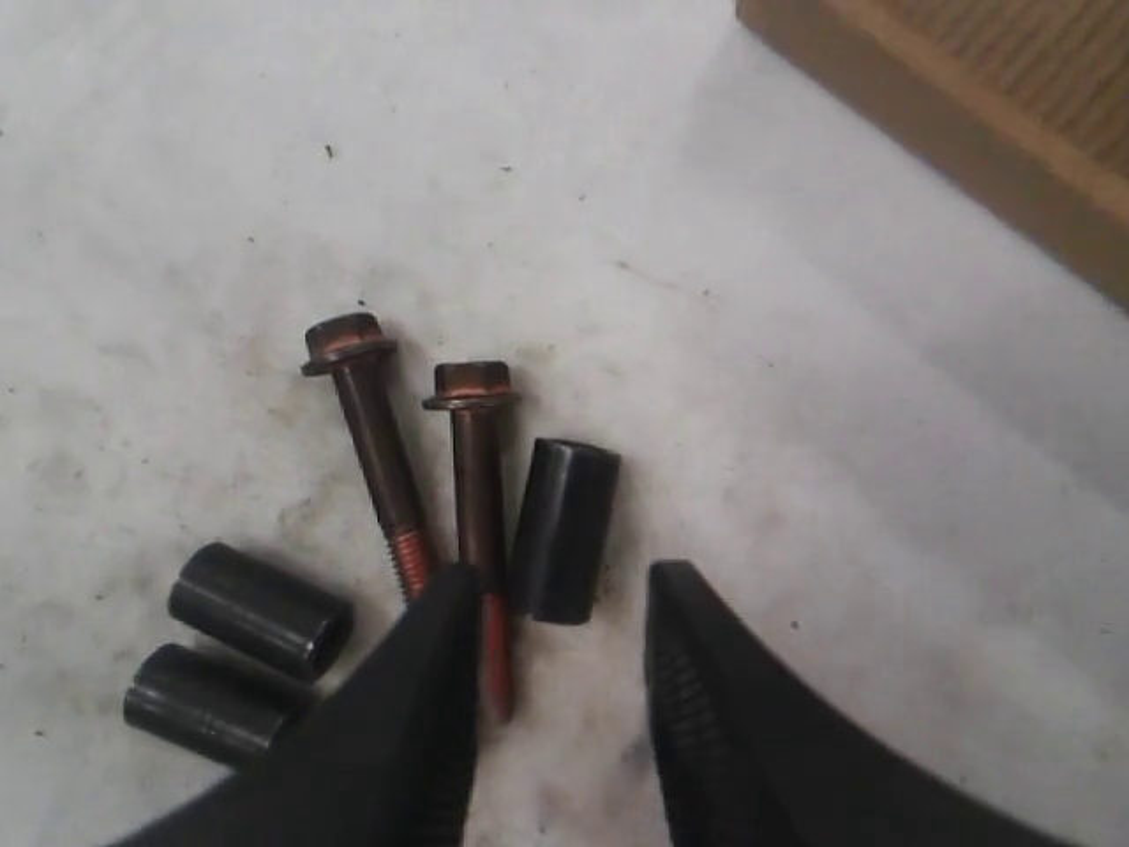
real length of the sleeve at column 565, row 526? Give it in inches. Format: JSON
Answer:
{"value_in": 1.4}
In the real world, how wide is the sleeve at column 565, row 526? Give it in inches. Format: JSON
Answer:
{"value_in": 0.7}
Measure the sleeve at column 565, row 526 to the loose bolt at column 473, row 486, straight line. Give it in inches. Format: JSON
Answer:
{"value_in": 0.9}
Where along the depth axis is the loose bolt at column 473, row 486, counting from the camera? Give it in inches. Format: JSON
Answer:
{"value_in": 7.0}
